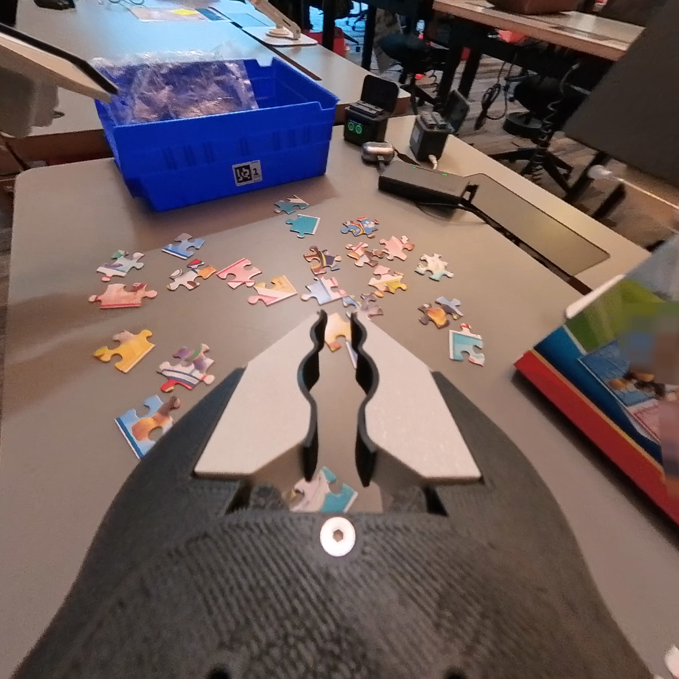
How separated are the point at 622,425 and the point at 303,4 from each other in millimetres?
4719

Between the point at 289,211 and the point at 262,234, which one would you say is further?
the point at 289,211

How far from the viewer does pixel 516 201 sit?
1.548 ft

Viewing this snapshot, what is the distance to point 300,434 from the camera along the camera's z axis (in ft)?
0.237

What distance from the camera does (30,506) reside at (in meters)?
0.192

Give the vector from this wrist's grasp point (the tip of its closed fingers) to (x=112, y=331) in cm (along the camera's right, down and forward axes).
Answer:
(-22.0, 0.7, 12.3)

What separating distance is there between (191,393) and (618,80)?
447mm

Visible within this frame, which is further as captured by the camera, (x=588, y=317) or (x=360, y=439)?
(x=588, y=317)

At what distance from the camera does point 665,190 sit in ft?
0.739

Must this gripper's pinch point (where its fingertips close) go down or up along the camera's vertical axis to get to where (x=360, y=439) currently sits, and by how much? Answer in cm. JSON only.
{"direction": "down", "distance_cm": 4.0}

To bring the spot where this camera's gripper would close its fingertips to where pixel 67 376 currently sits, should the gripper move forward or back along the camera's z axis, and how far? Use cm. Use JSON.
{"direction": "forward", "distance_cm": 9.4}

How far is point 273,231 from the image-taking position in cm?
38.2

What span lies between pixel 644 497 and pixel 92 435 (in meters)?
0.435

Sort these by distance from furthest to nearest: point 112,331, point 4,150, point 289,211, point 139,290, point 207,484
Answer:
point 4,150 > point 289,211 > point 139,290 > point 112,331 > point 207,484

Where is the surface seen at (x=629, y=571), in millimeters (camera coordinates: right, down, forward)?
(200, 160, 196)

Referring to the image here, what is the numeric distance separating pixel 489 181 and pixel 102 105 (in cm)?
61.2

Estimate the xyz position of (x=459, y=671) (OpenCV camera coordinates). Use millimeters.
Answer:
(16, 43, 37)

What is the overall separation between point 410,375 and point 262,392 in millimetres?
47

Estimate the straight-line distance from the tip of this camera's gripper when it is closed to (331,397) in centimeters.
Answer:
12.1

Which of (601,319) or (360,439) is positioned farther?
(601,319)

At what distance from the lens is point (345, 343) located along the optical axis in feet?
0.945

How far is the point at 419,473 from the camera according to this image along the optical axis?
64mm

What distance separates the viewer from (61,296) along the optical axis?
11.59 inches

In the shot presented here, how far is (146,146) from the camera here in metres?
0.320

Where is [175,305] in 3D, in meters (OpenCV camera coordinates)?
(-0.172, -0.036, 0.300)

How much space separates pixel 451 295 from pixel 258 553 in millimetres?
337

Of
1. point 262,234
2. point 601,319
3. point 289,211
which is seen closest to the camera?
point 601,319
